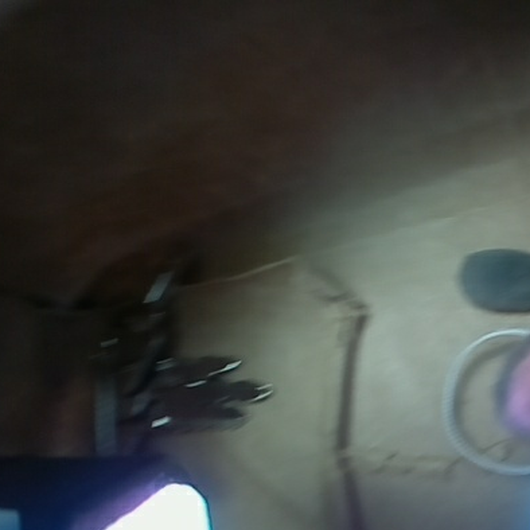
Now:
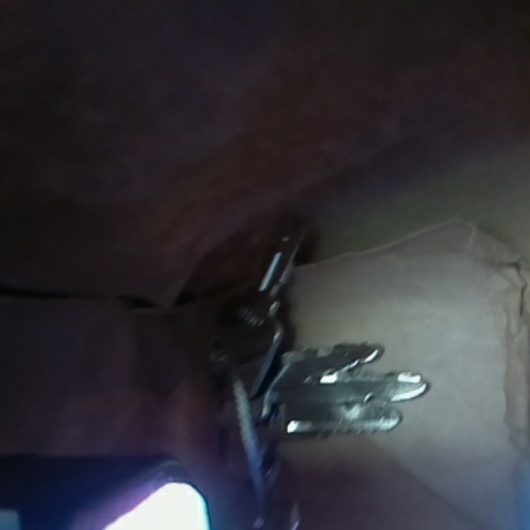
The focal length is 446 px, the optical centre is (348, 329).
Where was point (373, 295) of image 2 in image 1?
[238, 315]
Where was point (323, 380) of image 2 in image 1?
[190, 384]
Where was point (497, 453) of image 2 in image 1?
[313, 453]
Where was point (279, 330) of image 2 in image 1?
[161, 338]
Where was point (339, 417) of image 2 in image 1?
[200, 416]
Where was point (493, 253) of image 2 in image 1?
[329, 289]
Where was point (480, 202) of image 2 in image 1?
[327, 248]
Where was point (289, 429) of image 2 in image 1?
[155, 424]
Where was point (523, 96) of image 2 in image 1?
[363, 168]
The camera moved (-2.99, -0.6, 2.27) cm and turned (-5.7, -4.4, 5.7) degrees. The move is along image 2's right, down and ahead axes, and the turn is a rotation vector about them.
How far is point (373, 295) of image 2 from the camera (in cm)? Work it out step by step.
Same point in image 1: (238, 315)
Lens distortion: small
Corrected for the turn = (238, 315) rotated by (5.7, 4.4, -5.7) degrees = (270, 280)
Parallax in x = 270 - 373 = -103 px
Pixels from centre = 270 - 348 = -78 px
Depth = (focal length * move right - pixels from centre * move ahead) / parallax = (446 * (-2.99) - (-78) * 2.27) / (-103) = (-1333.54 - (-177.06)) / (-103) = -1156.48 / (-103) = 11.2 cm
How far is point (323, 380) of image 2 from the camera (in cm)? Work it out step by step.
Same point in image 1: (190, 384)
Lens distortion: small
Corrected for the turn = (190, 384) rotated by (5.7, 4.4, -5.7) degrees = (233, 352)
Parallax in x = 233 - 323 = -90 px
Pixels from centre = 233 - 348 = -115 px
Depth = (focal length * move right - pixels from centre * move ahead) / parallax = (446 * (-2.99) - (-115) * 2.27) / (-90) = (-1333.54 - (-261.05)) / (-90) = -1072.49 / (-90) = 11.9 cm
